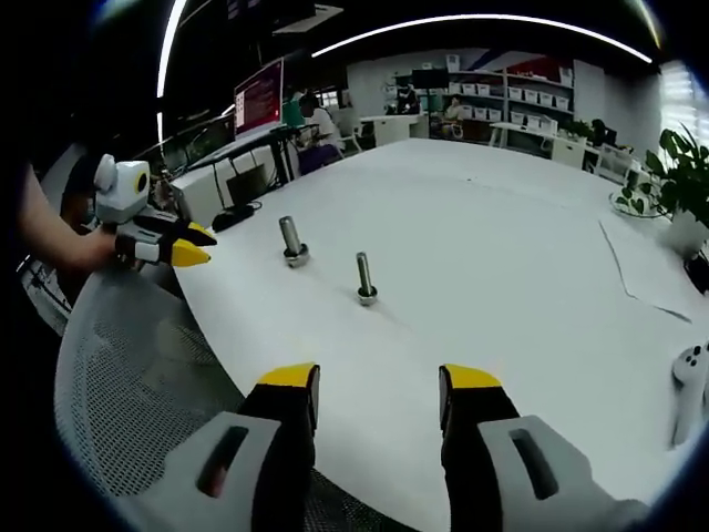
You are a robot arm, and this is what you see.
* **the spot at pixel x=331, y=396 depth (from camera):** 6.6 in
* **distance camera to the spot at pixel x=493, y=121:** 145.9 in
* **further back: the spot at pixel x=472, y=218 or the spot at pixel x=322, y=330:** the spot at pixel x=472, y=218
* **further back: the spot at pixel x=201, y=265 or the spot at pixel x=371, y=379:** the spot at pixel x=201, y=265
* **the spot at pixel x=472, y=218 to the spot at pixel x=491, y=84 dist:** 207.1 in
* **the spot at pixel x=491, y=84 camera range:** 128.7 in
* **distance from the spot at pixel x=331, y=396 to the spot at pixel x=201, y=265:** 14.2 in
